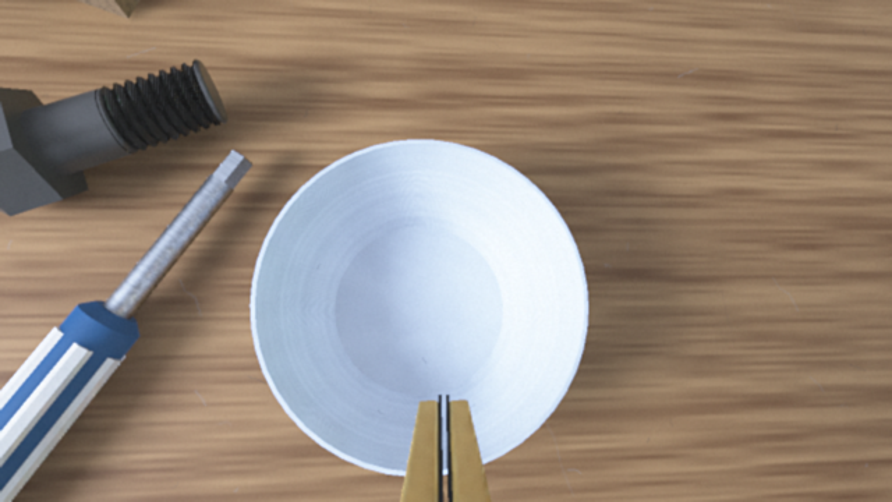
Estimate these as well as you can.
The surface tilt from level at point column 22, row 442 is 53°.
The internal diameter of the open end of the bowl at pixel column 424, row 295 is 3.3 inches.
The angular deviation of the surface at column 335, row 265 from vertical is 37°.
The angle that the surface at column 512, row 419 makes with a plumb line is 25°.
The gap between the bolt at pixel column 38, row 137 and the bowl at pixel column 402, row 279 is 1.6 inches.
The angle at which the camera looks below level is 76°.
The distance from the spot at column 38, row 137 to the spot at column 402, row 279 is 4.2 inches.
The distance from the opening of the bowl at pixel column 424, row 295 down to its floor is 1.1 inches.
